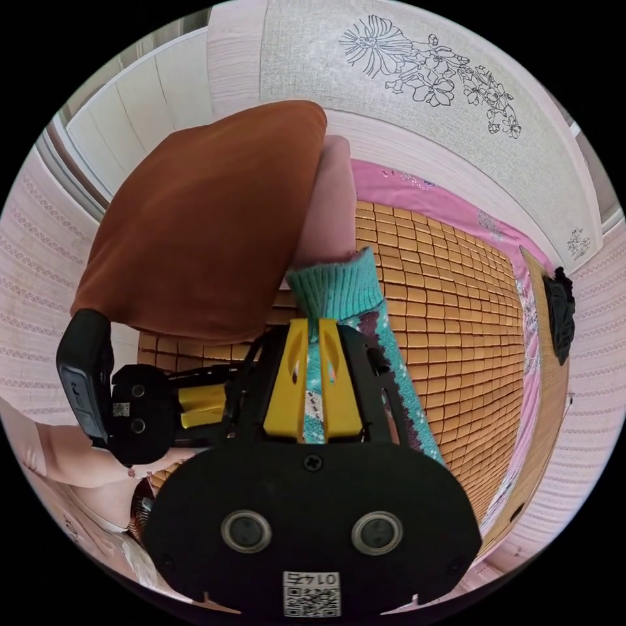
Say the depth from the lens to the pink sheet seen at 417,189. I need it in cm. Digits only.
31

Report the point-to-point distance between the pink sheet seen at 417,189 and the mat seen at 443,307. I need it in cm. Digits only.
28

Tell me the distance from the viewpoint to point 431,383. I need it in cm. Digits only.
22

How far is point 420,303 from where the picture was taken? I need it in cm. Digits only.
25

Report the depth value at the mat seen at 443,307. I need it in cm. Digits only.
25

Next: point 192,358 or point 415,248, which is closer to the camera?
point 192,358

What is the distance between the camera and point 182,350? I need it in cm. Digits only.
20

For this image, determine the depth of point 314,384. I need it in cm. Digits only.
20

